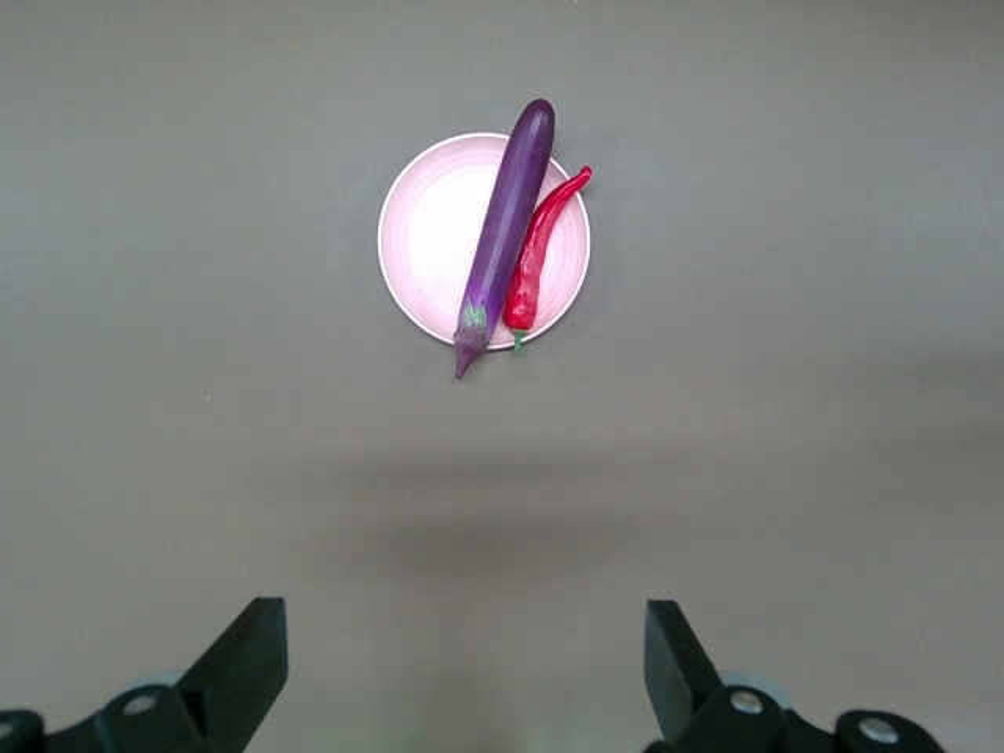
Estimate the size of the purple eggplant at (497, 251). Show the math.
Physical size ≈ 25.4 cm
Edges: (460, 376), (543, 101)
Size in pixels = √((543 − 460)² + (376 − 101)²) = 287 px
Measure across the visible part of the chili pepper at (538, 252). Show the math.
Physical size ≈ 14.6 cm
Edges: (510, 328), (567, 179)
Size in pixels = √((567 − 510)² + (328 − 179)²) = 160 px
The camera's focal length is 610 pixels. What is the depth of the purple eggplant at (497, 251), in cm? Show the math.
Distance from the camera = focal length × physical size ÷ size in pixels = 610 × 25.4 ÷ 287 = 54.0 cm
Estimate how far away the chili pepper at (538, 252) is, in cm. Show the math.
Distance from the camera = focal length × physical size ÷ size in pixels = 610 × 14.6 ÷ 160 = 55.7 cm
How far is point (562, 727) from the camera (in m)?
0.653
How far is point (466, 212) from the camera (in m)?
0.583
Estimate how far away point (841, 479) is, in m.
0.623
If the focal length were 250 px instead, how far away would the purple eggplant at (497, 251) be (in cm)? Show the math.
Distance from the camera = focal length × physical size ÷ size in pixels = 250 × 25.4 ÷ 287 = 22.1 cm
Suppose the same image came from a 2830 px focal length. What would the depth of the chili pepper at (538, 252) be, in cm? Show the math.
Distance from the camera = focal length × physical size ÷ size in pixels = 2830 × 14.6 ÷ 160 = 258.2 cm
